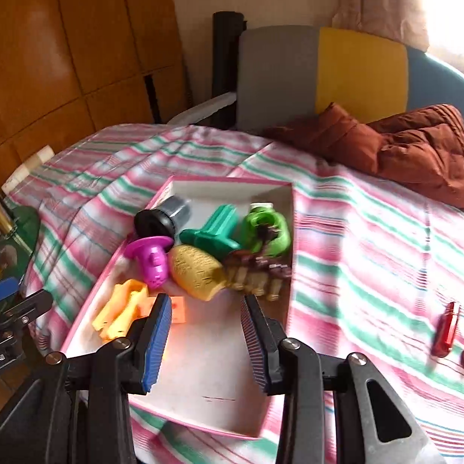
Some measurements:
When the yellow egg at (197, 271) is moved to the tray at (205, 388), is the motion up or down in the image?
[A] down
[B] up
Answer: [A]
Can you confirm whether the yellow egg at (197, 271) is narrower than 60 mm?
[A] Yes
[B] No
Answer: [A]
